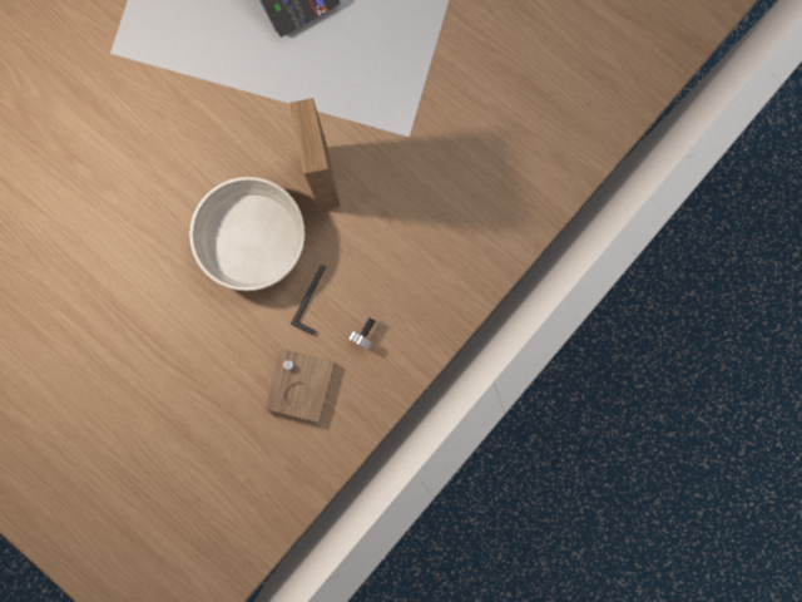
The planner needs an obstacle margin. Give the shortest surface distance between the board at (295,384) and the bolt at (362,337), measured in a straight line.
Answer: 0.03 m
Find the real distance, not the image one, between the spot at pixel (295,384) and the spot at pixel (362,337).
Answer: 0.10 m
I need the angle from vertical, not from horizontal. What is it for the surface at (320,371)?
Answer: 90°
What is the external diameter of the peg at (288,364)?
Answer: 0.01 m
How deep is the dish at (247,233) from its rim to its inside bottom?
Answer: 0.04 m
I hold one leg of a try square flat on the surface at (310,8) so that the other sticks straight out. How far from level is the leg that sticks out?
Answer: 43°
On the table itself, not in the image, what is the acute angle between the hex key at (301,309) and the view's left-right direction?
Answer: 63°
